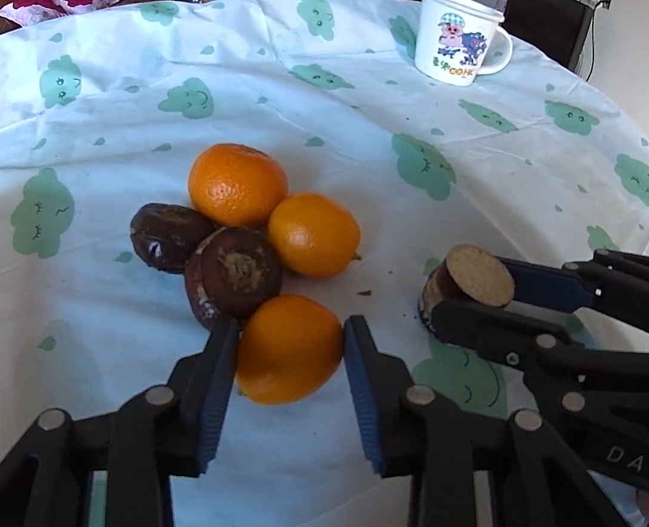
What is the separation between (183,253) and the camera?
137 mm

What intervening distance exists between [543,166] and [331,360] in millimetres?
271

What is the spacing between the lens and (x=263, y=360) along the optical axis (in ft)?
0.361

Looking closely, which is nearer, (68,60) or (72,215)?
(72,215)

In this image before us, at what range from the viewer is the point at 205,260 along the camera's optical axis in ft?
0.420

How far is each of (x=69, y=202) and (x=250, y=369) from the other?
0.149 m

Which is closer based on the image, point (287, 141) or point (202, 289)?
point (202, 289)

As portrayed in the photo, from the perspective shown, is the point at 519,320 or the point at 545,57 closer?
the point at 519,320

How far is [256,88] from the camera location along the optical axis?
267 millimetres

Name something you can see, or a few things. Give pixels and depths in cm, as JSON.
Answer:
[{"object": "dark fruits", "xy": [166, 235], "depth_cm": 13.6}]

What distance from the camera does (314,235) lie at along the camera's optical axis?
147 mm

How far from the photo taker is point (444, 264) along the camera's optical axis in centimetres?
14.2

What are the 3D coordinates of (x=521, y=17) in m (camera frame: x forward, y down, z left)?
(1.407, -1.256, -1.090)

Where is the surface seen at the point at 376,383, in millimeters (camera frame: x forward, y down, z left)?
(87, 30, -13)

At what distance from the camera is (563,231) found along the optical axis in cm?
21.8

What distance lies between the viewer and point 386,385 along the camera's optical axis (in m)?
0.087

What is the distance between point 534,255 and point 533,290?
6.1cm

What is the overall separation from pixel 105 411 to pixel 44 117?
257mm
